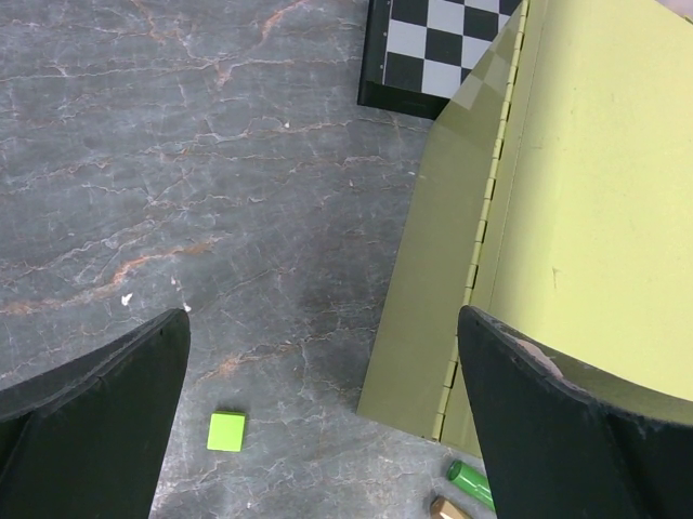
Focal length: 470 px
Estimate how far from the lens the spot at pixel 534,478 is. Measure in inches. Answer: around 3.8 inches
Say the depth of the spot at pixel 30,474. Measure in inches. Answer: around 2.7 inches
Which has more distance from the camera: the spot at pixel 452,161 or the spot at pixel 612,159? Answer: the spot at pixel 452,161
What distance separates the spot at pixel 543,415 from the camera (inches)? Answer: around 3.6 inches
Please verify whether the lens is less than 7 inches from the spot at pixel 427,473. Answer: no
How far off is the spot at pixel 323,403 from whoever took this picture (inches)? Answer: around 14.7 inches
